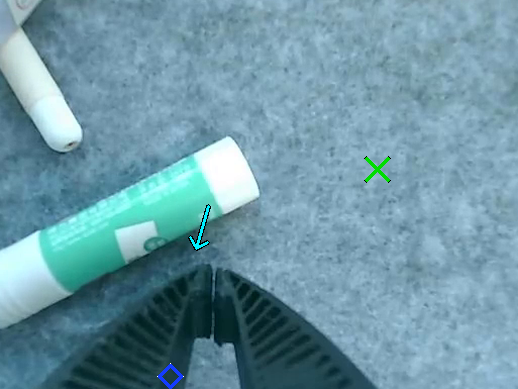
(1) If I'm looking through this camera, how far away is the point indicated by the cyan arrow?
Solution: approx. 139 mm
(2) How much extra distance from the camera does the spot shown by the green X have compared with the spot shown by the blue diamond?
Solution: approx. 50 mm
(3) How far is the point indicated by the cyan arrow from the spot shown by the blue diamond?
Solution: approx. 49 mm
